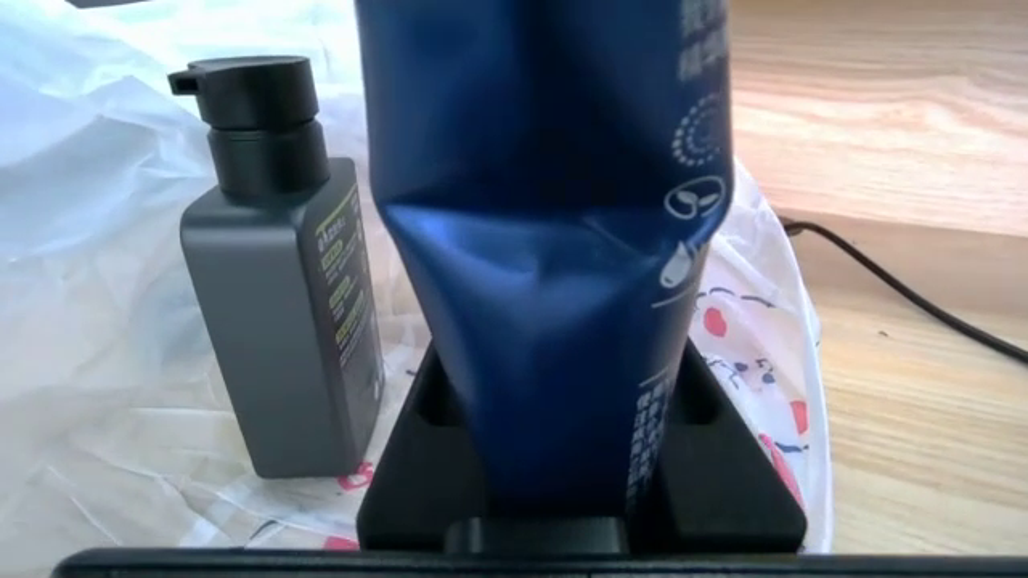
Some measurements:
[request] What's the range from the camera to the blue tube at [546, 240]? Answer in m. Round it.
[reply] ~0.05 m
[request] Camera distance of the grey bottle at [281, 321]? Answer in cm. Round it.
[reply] ~15 cm
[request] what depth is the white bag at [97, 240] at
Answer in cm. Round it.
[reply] ~20 cm
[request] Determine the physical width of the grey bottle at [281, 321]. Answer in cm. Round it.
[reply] ~5 cm
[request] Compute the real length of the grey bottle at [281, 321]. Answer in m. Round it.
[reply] ~0.13 m
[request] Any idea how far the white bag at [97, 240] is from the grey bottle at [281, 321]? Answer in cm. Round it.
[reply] ~11 cm
